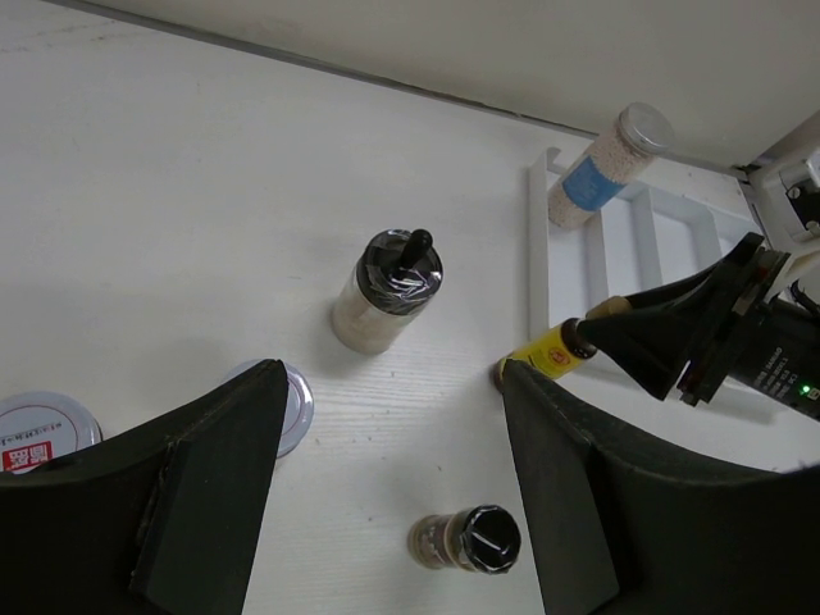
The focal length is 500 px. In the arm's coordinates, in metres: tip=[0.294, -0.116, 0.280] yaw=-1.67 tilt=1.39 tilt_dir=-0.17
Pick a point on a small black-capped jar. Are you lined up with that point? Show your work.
Small black-capped jar: at (468, 542)
Going straight down, the gripper lands at: (280, 497)
Gap right in the picture: about 0.104 m
Gap up in the picture: about -0.036 m
Picture right, in the arm's axes = (cos(yaw), sin(yaw)) = (cos(-1.67), sin(-1.67)) = (-0.099, -0.995)
Picture up, in the arm's axes = (-sin(yaw), cos(yaw)) = (0.995, -0.099)
Move = gap right * picture right + gap up * picture up = 0.104 * (-0.099, -0.995) + (-0.036) * (0.995, -0.099) = (-0.046, -0.100) m
Target = tip + move = (0.294, -0.116) + (-0.046, -0.100) = (0.248, -0.216) m
Distance to move = sqrt((-0.046)^2 + (-0.100)^2) = 0.110 m
Lined up (within 0.02 m)? 0.110 >= 0.02, so no
